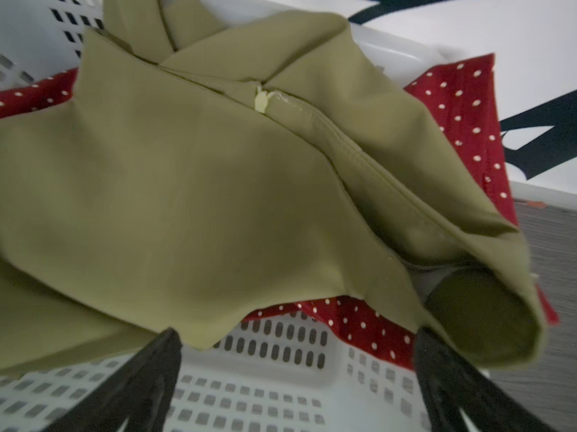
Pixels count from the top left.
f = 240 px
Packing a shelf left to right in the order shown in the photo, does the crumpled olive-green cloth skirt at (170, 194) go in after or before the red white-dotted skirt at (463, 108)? before
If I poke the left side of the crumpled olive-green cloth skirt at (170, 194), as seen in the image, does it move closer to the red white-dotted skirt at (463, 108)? yes
